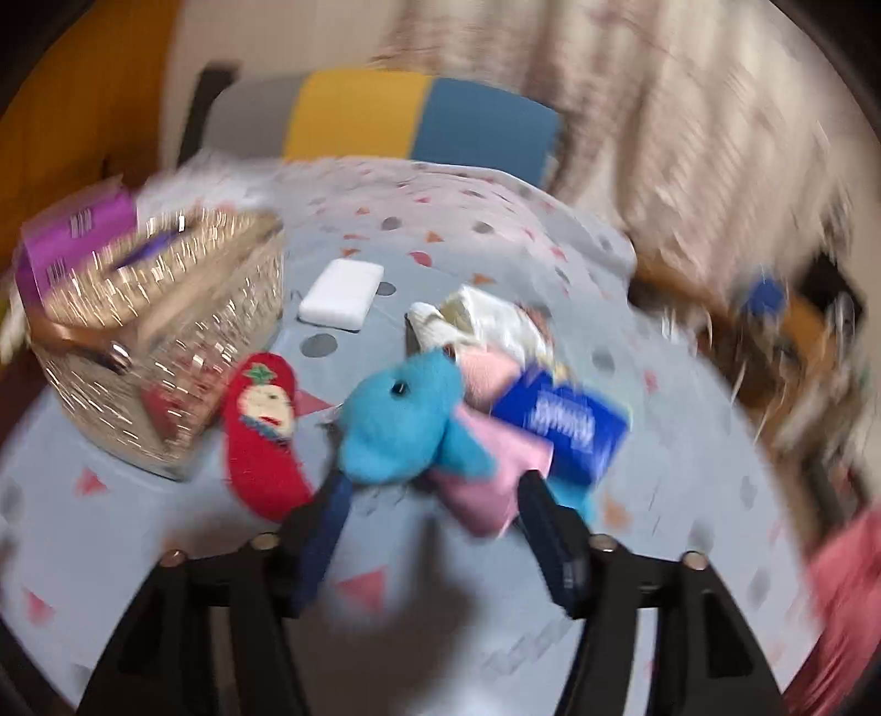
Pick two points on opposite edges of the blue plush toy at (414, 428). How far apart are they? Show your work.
True span ≈ 6.0 cm
Edge pixels: (412, 357), (416, 475)
Span in the image = sqrt((416 - 412)^2 + (475 - 357)^2) = 118 px
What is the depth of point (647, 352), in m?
0.384
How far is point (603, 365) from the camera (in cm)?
33.2
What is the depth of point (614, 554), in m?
0.066
